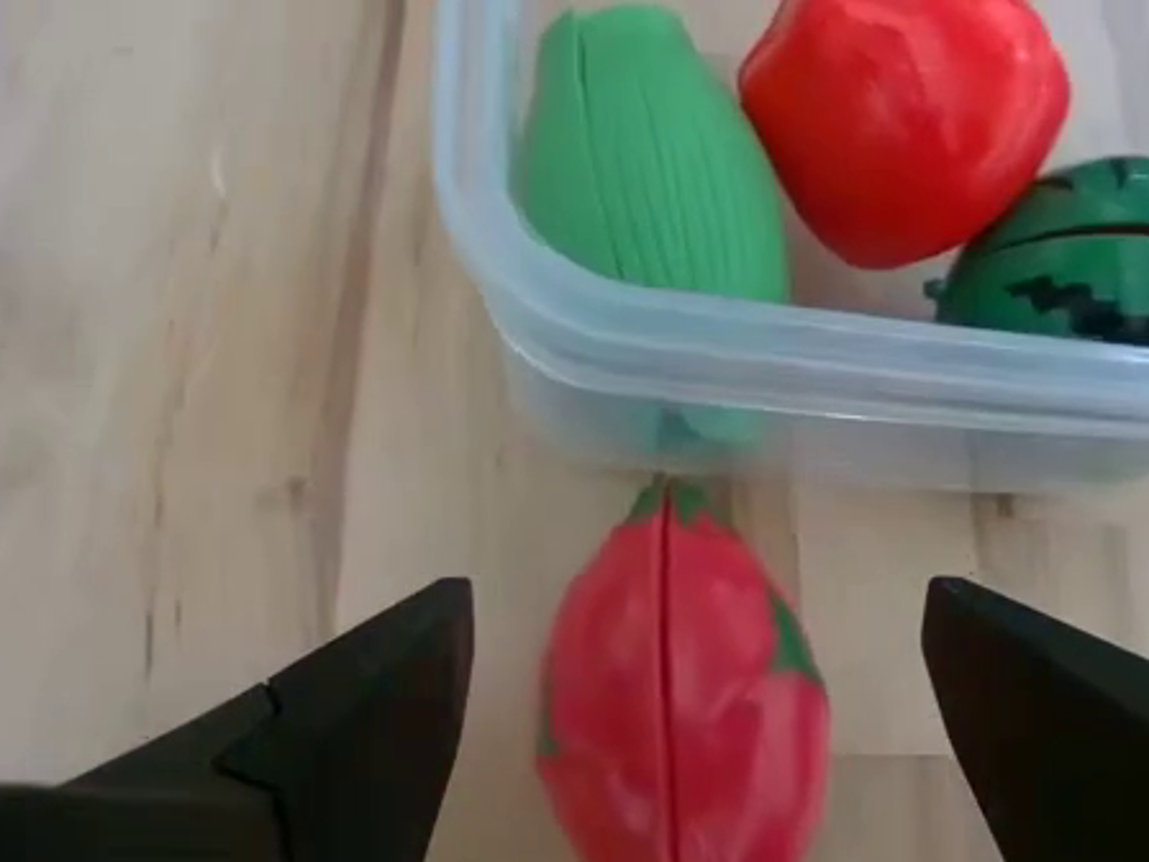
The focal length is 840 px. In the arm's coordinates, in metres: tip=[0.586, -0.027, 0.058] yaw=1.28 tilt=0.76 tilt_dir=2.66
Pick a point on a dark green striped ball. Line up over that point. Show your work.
Dark green striped ball: at (1127, 257)
Going straight down, the gripper lands at: (684, 633)
Error right in the picture ≈ 0.075 m
Error up in the picture ≈ 0.063 m
Picture right, in the arm's axes = (cos(yaw), sin(yaw)) = (cos(1.28), sin(1.28)) = (0.287, 0.958)
Picture up, in the arm's axes = (-sin(yaw), cos(yaw)) = (-0.958, 0.287)
Move = error right × picture right + error up × picture up = 0.075 × (0.287, 0.958) + 0.063 × (-0.958, 0.287) = (-0.039, 0.090) m
Target = tip + move = (0.586, -0.027) + (-0.039, 0.090) = (0.547, 0.063) m
Length of the move = √((-0.039)² + 0.090²) = 0.098 m
Lined up before the move (within 0.02 m)? 0.098 ≥ 0.02, so no
